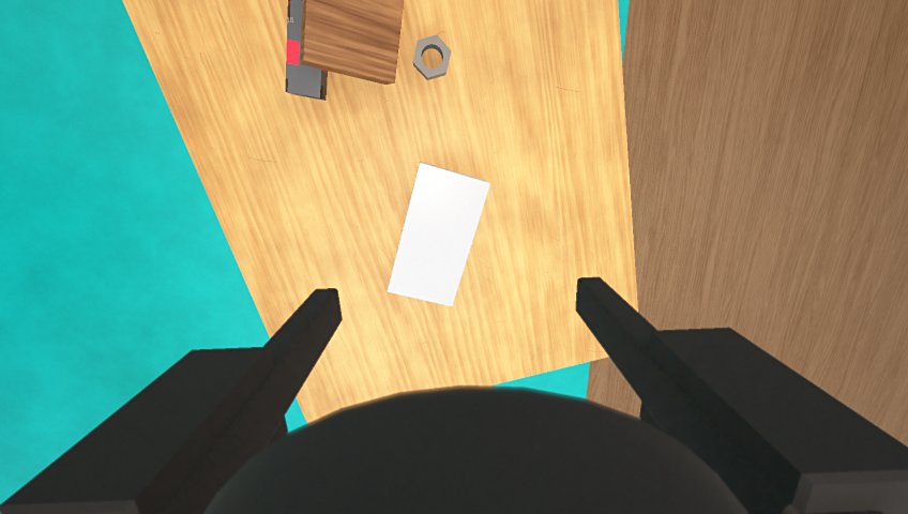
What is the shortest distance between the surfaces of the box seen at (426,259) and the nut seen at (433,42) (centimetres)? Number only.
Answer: 7.7
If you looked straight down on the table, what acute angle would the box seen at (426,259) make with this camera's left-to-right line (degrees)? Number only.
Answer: 74
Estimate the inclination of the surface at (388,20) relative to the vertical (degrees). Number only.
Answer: 68
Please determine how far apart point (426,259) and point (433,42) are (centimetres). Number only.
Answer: 20.6
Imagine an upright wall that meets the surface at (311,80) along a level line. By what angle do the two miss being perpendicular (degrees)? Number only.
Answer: 0
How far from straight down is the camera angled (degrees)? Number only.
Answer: 18
